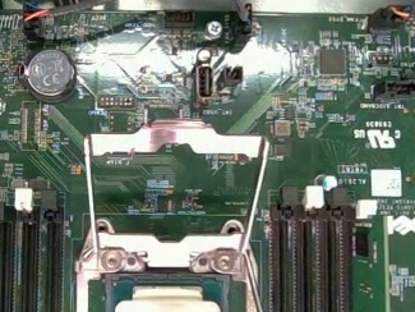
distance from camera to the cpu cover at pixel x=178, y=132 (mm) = 163
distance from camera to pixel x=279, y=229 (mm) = 217
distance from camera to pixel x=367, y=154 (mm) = 228
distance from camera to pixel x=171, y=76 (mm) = 221
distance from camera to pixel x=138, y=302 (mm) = 201
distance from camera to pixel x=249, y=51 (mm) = 227
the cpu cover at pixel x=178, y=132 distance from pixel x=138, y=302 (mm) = 78
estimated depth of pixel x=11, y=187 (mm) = 207
